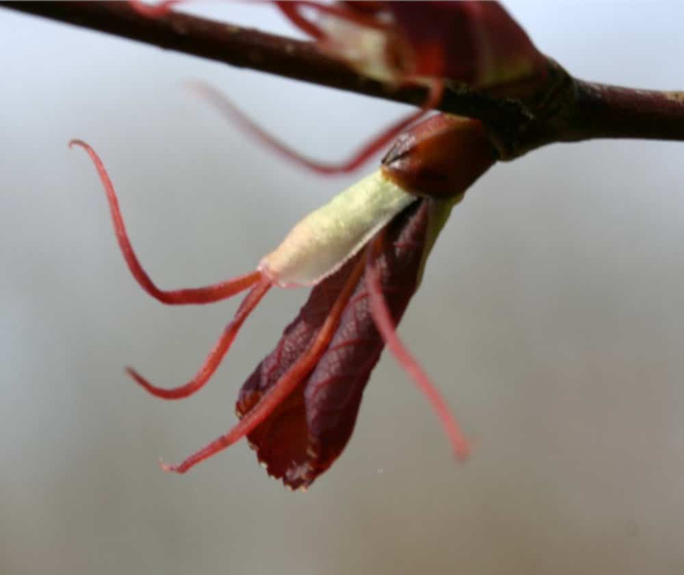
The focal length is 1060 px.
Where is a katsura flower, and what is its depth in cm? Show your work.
Location: (337, 306)
Endpoints: (187, 470), (460, 118)
Size in the image = √((460 − 187)² + (470 − 118)²) = 445 px
True size ≈ 1.4 cm
Depth = focal length × true size ÷ size in the image = 1060 × 1.4 ÷ 445 = 3.3 cm
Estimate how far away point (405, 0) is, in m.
0.026
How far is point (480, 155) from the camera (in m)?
0.031
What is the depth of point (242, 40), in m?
0.027
